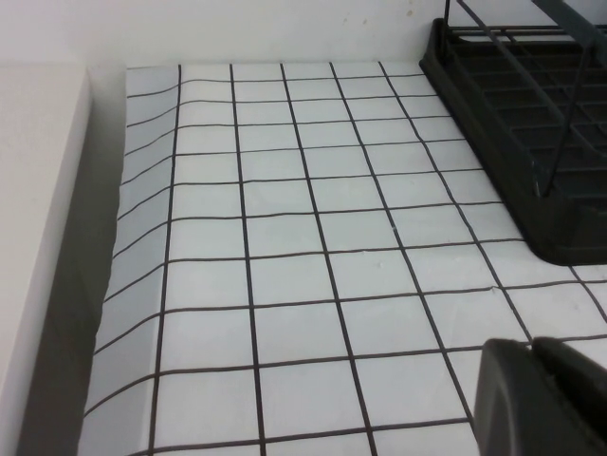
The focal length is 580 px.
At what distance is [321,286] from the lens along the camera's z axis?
1.181ft

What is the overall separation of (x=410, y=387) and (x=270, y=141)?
253mm

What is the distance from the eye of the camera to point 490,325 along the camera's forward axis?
0.34 metres

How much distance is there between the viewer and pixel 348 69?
1.961 ft

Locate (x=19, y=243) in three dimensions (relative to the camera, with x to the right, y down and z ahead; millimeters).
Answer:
(-188, 6, 382)

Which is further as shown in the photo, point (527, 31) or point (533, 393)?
point (527, 31)

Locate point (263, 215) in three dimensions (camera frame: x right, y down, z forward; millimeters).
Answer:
(-31, -13, 411)

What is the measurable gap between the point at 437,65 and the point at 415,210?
0.693ft

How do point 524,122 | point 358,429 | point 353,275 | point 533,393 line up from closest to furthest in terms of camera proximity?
point 533,393 → point 358,429 → point 353,275 → point 524,122

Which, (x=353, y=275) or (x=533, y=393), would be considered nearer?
(x=533, y=393)

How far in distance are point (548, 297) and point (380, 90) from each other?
0.924 ft

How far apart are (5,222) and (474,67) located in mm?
442

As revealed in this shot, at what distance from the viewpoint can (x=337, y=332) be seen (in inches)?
13.17

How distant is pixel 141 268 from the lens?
0.37 meters

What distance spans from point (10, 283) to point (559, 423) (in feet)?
1.14

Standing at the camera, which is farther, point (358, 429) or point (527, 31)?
point (527, 31)

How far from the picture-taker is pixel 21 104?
1.713 ft

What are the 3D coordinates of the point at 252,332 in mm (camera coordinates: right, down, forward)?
(-31, 57, 332)

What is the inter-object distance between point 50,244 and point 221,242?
11.6 centimetres

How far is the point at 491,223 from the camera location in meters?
0.41

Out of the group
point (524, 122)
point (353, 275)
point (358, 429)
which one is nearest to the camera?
point (358, 429)

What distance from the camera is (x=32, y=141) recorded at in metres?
0.48

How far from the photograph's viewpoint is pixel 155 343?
1.072 feet
